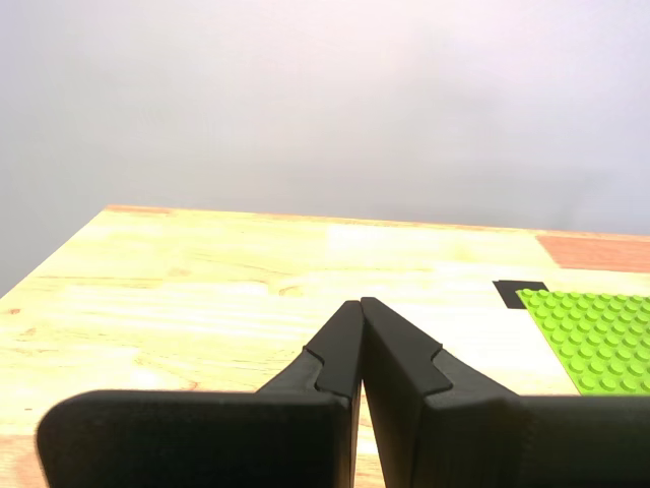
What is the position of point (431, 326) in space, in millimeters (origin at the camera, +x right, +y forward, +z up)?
(97, 356, -75)

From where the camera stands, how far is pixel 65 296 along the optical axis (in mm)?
365

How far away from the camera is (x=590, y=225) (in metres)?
1.103

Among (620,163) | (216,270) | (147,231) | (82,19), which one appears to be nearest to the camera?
(216,270)

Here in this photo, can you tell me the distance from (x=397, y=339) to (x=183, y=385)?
0.252 metres

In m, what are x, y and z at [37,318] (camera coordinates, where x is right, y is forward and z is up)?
(-0.243, 0.338, -0.064)

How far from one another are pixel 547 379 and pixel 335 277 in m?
0.206

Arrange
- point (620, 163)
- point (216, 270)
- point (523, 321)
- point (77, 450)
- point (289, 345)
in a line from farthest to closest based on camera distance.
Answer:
1. point (620, 163)
2. point (216, 270)
3. point (523, 321)
4. point (289, 345)
5. point (77, 450)

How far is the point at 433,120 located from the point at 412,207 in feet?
0.776

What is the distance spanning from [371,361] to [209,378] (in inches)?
9.36

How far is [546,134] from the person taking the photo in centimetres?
98.0

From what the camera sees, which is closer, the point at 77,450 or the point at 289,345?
the point at 77,450

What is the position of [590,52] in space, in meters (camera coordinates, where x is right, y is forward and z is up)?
(0.599, 0.882, 0.425)

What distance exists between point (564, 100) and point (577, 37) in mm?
133

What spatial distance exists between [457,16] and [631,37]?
386mm

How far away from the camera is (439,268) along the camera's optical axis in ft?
1.433

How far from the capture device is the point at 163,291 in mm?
379

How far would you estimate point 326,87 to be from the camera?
3.046 feet

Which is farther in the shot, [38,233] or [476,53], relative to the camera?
[38,233]

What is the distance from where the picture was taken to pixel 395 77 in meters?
0.918

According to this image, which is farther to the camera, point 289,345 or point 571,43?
point 571,43

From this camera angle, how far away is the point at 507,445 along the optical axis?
37mm

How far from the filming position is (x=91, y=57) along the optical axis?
882mm
